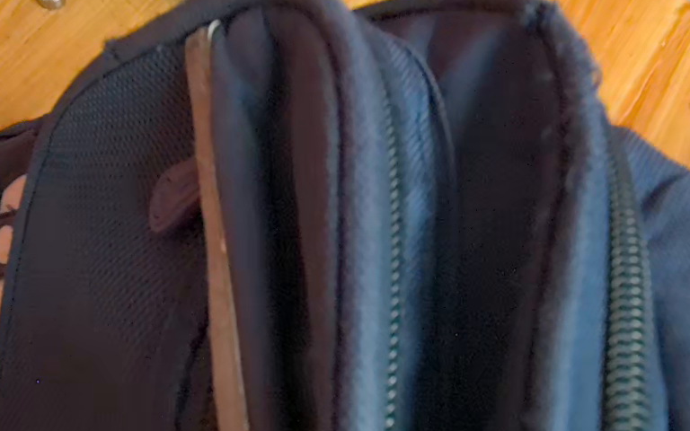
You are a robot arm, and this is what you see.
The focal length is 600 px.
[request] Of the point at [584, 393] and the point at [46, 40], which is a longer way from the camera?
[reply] The more distant is the point at [46, 40].
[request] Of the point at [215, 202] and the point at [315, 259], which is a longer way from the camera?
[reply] The more distant is the point at [215, 202].
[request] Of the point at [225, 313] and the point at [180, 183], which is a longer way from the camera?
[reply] The more distant is the point at [180, 183].
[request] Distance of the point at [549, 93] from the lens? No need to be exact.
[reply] Maybe 0.09 meters.
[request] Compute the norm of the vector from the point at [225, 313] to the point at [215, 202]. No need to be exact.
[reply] 0.02 meters
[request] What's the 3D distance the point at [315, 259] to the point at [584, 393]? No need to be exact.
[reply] Straight line: 0.04 meters.
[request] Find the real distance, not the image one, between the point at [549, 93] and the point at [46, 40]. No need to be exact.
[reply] Just about 0.45 meters.
